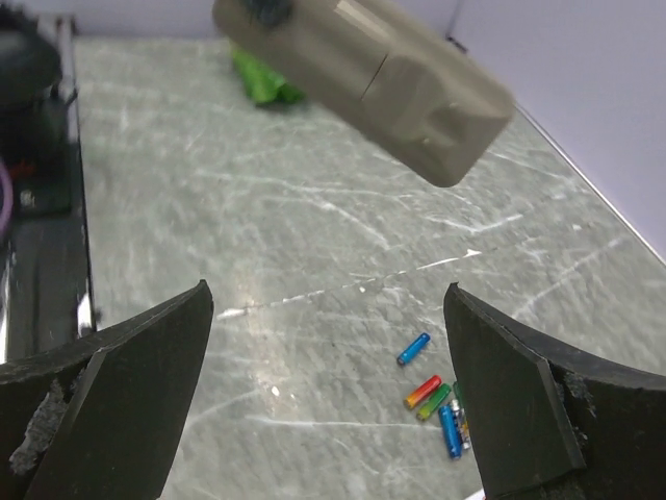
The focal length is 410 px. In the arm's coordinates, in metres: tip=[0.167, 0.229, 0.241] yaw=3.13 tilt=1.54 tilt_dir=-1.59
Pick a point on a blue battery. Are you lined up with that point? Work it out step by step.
Blue battery: pixel (414, 348)
Spot straight below the gripper: (276, 445)
Gap right in the image ≈ 0.127 m
Gap up in the image ≈ 0.094 m
Image right, in the arm's axes = (cos(yaw), sin(yaw)) = (cos(3.13), sin(3.13)) = (-1.000, 0.012)
Image up, in the arm's axes = (-sin(yaw), cos(yaw)) = (-0.012, -1.000)
Move = gap right × image right + gap up × image up = 0.127 × (-1.000, 0.012) + 0.094 × (-0.012, -1.000) = (-0.128, -0.092) m
Goal = tip + move = (0.167, 0.229) + (-0.128, -0.092) = (0.039, 0.137) m
Distance to move = √((-0.128)² + (-0.092)²) = 0.158 m
Lined up (within 0.02 m)? 0.158 ≥ 0.02, so no
